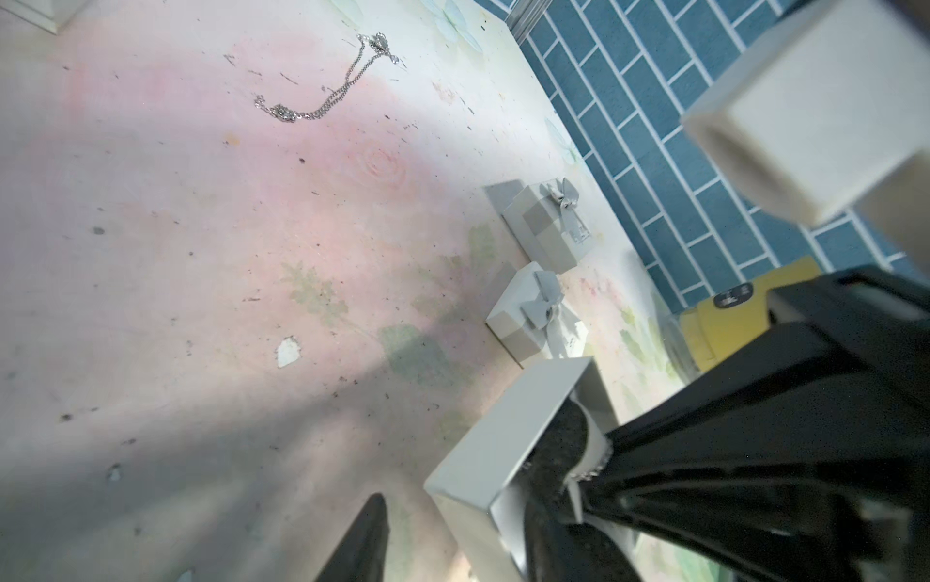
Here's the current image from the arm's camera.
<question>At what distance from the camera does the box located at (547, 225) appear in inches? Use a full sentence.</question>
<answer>The box located at (547, 225) appears at a camera distance of 10.7 in.</answer>
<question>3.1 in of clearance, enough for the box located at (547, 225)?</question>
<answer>yes</answer>
